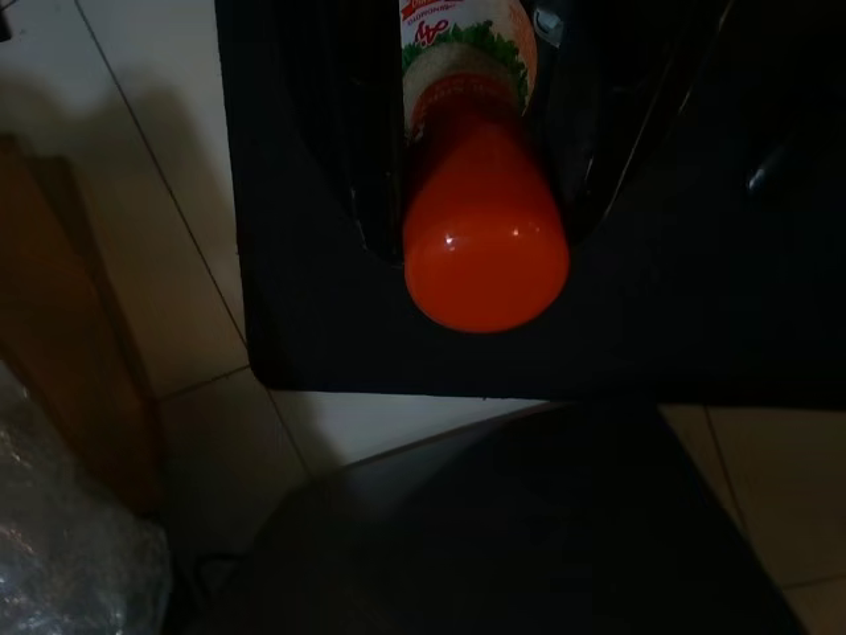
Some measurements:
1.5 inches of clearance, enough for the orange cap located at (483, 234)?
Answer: yes
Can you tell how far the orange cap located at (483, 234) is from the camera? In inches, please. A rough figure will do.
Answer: 3 inches
